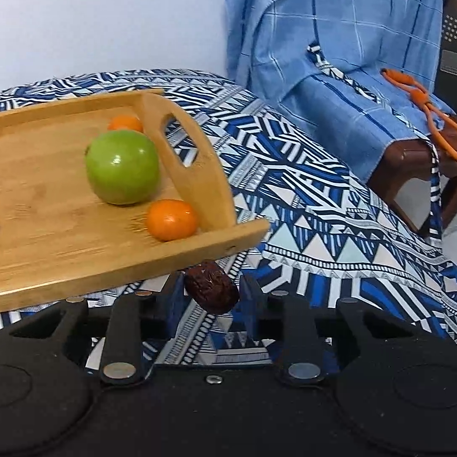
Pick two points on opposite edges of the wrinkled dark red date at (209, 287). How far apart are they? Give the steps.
True span ~ 1.9 cm
Opposite edges: (195, 301), (225, 272)
Apparent span = sqrt((225 - 195)**2 + (301 - 272)**2) = 42 px
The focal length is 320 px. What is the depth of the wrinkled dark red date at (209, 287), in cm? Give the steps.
Distance from the camera = focal length * true span / apparent span = 320 * 1.9 / 42 = 14.5 cm
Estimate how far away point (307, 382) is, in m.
0.055
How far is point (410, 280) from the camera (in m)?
0.231
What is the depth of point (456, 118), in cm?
56.8
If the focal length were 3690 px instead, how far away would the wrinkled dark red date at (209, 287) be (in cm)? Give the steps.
Distance from the camera = focal length * true span / apparent span = 3690 * 1.9 / 42 = 166.9 cm
